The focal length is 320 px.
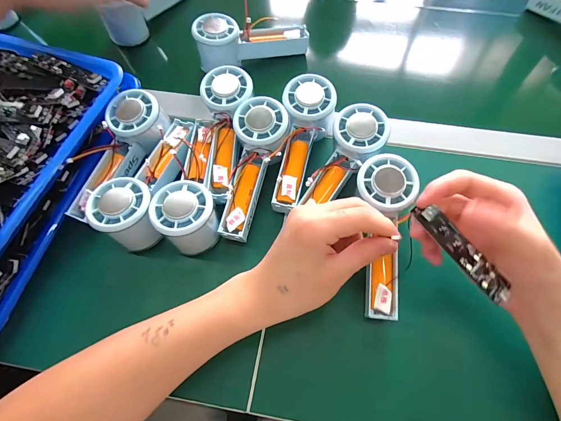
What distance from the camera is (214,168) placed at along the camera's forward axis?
0.345 m

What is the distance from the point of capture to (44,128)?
32.7cm

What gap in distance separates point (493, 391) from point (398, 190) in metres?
0.194

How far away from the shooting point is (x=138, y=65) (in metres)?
0.523

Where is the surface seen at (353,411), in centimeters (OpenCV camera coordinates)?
(6.4, 17.6, 28.1)

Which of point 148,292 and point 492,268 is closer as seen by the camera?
point 492,268

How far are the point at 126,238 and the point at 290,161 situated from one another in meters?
0.183

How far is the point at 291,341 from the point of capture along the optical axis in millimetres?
298

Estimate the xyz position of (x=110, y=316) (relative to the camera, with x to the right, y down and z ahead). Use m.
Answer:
(-0.181, 0.112, 0.352)

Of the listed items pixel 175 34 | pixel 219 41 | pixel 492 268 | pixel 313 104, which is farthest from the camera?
pixel 175 34

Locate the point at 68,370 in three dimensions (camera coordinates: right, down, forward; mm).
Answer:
(-167, 126, 265)

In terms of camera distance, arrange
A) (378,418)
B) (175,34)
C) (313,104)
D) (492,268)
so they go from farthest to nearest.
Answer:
(175,34), (313,104), (378,418), (492,268)

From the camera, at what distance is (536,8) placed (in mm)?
447

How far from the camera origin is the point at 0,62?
1.206ft

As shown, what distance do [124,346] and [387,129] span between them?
0.306 m

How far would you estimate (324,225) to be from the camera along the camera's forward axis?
0.236 meters

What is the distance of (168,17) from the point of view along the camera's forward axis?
1.673 feet

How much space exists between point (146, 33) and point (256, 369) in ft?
1.599

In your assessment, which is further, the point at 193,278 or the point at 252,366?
the point at 193,278

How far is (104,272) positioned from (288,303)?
8.68 inches

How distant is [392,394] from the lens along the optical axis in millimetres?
287

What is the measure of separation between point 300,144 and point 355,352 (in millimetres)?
219

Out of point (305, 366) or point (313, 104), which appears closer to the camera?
point (305, 366)
